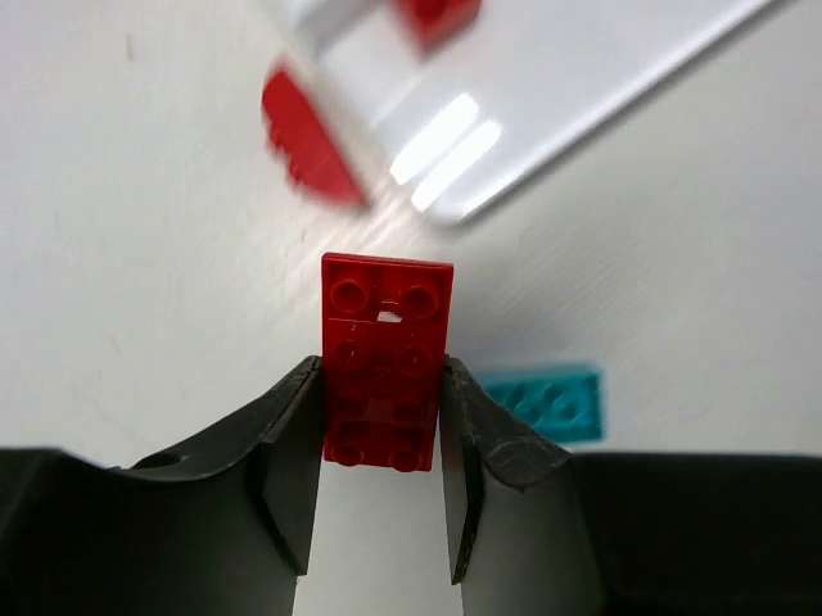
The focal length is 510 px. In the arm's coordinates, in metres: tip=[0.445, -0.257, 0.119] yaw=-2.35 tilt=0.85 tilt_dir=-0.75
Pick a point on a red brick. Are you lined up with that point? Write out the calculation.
Red brick: at (387, 322)
Going straight down, the gripper lands at: (383, 369)
Error right in the image ≈ 0.004 m
Error up in the image ≈ 0.015 m
Image right, in the arm's axes = (cos(yaw), sin(yaw)) = (cos(-2.35), sin(-2.35)) = (-0.703, -0.711)
Image up, in the arm's axes = (-sin(yaw), cos(yaw)) = (0.711, -0.703)
Move = error right × image right + error up × image up = 0.004 × (-0.703, -0.711) + 0.015 × (0.711, -0.703) = (0.008, -0.013) m
New position = tip + move = (0.445, -0.257) + (0.008, -0.013) = (0.453, -0.270) m
Distance to move = √(0.008² + (-0.013)²) = 0.015 m
Lined up (within 0.02 m)? 0.015 < 0.02, so yes
